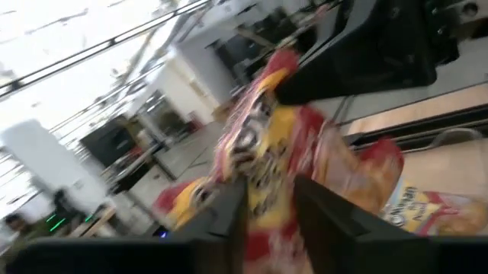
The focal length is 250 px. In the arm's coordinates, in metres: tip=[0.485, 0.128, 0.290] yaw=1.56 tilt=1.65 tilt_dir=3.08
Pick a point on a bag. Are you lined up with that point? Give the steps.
Bag: pixel (278, 152)
Going straight down, the gripper lands at: (268, 182)
Gap right in the picture ≈ 0.010 m
Gap up in the picture ≈ 0.014 m
Picture right, in the arm's axes = (cos(yaw), sin(yaw)) = (cos(1.56), sin(1.56)) = (0.011, 1.000)
Picture up, in the arm's axes = (-sin(yaw), cos(yaw)) = (-1.000, 0.011)
Move = gap right × picture right + gap up × picture up = 0.010 × (0.011, 1.000) + 0.014 × (-1.000, 0.011) = (-0.014, 0.010) m
New position = tip + move = (0.485, 0.128) + (-0.014, 0.010) = (0.471, 0.138) m
Distance to move = √((-0.014)² + 0.010²) = 0.017 m
Lined up (within 0.02 m)? 0.017 < 0.02, so yes
